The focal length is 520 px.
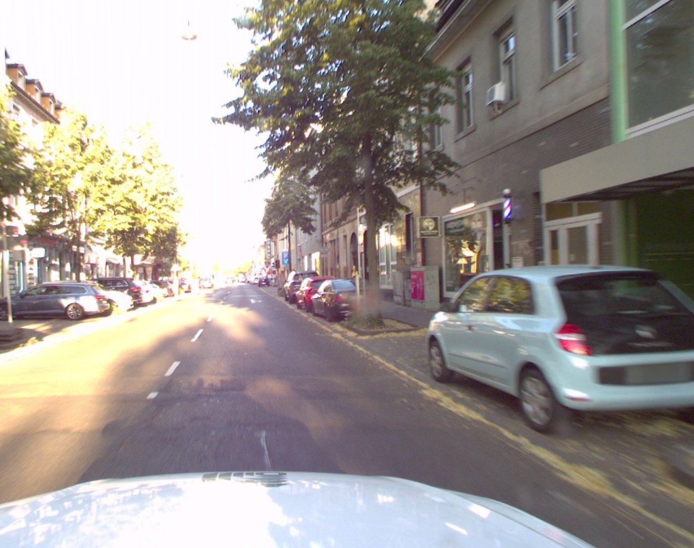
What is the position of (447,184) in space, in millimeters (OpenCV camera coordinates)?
(3065, -2886, 18249)

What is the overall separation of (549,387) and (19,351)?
36.4 ft

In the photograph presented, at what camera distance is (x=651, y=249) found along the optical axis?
1040 cm

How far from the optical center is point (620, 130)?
10.5m

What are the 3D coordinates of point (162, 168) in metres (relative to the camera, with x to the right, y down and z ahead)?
(-12.17, -6.83, 32.48)

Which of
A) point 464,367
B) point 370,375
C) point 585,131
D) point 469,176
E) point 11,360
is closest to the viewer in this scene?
point 464,367

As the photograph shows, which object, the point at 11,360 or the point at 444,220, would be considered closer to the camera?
the point at 11,360

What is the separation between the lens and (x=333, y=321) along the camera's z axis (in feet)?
57.3

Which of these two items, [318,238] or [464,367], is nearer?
[464,367]

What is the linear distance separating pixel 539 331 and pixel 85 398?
207 inches

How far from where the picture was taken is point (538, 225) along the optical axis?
13.4 metres

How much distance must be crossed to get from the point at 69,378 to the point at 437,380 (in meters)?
5.58

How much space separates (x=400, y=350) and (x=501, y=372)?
15.7 ft

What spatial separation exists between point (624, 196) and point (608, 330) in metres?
5.93

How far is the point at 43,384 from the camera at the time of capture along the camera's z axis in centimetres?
701

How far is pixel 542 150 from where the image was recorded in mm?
12993

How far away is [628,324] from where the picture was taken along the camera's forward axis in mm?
5285

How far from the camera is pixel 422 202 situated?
20368mm

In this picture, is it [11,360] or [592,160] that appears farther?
[11,360]

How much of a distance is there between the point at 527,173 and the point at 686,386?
904cm

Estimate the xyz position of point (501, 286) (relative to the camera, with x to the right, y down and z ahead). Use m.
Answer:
(1.61, 0.13, 6.25)

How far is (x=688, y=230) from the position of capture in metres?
10.6

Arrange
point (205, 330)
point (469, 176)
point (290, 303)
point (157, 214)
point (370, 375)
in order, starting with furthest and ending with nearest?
1. point (157, 214)
2. point (290, 303)
3. point (469, 176)
4. point (205, 330)
5. point (370, 375)
